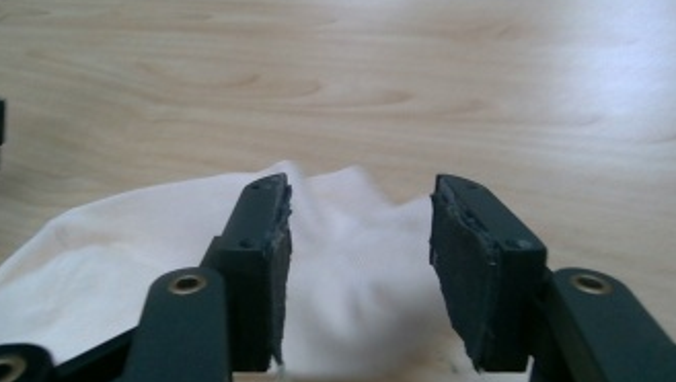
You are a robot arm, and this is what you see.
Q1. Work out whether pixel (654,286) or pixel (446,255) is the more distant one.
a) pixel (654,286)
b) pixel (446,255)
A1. a

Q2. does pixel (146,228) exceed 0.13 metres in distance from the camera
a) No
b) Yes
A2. b

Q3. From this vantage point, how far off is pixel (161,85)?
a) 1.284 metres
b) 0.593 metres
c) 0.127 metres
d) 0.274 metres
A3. d

